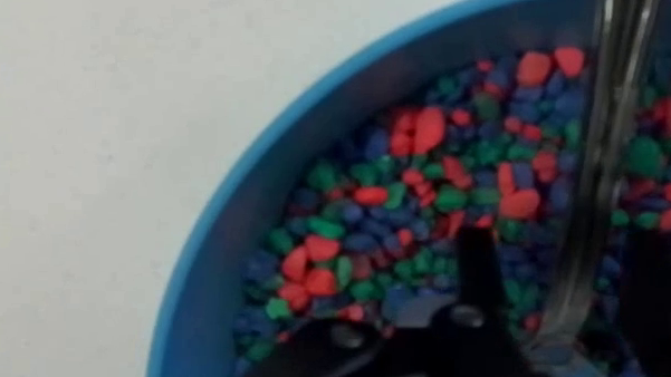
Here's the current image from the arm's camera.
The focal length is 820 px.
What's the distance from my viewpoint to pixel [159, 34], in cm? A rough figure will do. 20 cm from the camera.
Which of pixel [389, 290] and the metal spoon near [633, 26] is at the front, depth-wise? Pretty sure it's the metal spoon near [633, 26].
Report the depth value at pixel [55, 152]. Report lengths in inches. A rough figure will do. Pixel [55, 152] sits about 8 in away.
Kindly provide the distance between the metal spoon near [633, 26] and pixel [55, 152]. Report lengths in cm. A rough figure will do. Around 14 cm, point to point.
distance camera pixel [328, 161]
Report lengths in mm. Maybe 165 mm.
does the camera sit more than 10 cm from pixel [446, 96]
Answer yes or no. yes
